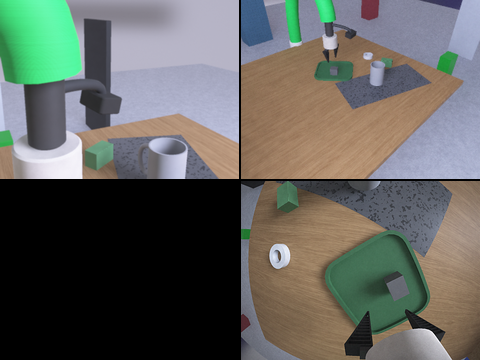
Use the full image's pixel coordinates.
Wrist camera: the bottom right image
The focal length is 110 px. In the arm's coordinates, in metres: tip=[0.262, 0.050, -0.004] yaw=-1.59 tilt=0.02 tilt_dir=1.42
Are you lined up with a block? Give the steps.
Block: at (396, 285)
Spot straight below the gripper: (382, 295)
Error right in the picture ≈ 0.018 m
Error up in the picture ≈ 0.035 m
Picture right, in the arm's axes = (cos(yaw), sin(yaw)) = (cos(-1.59), sin(-1.59)) = (-0.019, -1.000)
Picture up, in the arm's axes = (-sin(yaw), cos(yaw)) = (1.000, -0.019)
Move = error right × picture right + error up × picture up = 0.018 × (-0.019, -1.000) + 0.035 × (1.000, -0.019) = (0.035, -0.019) m
Goal = tip + move = (0.262, 0.050) + (0.035, -0.019) = (0.297, 0.031) m
Length of the move = √(0.035² + (-0.019)²) = 0.040 m
Lined up (within 0.02 m)? 0.040 ≥ 0.02, so no
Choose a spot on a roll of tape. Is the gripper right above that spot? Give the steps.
Roll of tape: at (284, 256)
Spot straight below the gripper: (382, 295)
Error right in the picture ≈ -0.219 m
Error up in the picture ≈ 0.088 m
Picture right, in the arm's axes = (cos(yaw), sin(yaw)) = (cos(-1.59), sin(-1.59)) = (-0.019, -1.000)
Picture up, in the arm's axes = (-sin(yaw), cos(yaw)) = (1.000, -0.019)
Move = error right × picture right + error up × picture up = -0.219 × (-0.019, -1.000) + 0.088 × (1.000, -0.019) = (0.092, 0.217) m
Goal = tip + move = (0.262, 0.050) + (0.092, 0.217) = (0.354, 0.267) m
Length of the move = √(0.092² + 0.217²) = 0.236 m
Lined up (within 0.02 m)? 0.236 ≥ 0.02, so no
